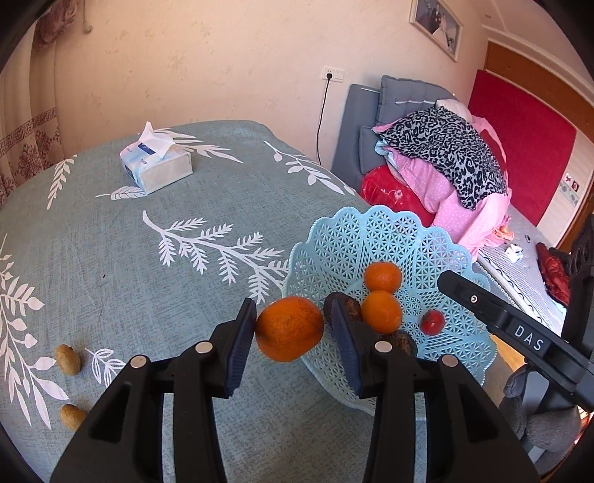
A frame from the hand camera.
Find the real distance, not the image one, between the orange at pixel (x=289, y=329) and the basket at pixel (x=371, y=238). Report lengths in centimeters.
~18 cm
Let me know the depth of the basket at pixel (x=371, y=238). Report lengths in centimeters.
About 25 cm from the camera.
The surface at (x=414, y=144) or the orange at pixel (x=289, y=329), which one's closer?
The orange at pixel (x=289, y=329), I think.
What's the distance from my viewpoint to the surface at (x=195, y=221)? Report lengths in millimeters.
I'd estimate 267 mm.
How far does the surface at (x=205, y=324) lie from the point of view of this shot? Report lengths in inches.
About 7 in.
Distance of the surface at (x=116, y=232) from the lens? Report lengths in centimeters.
About 23 cm.
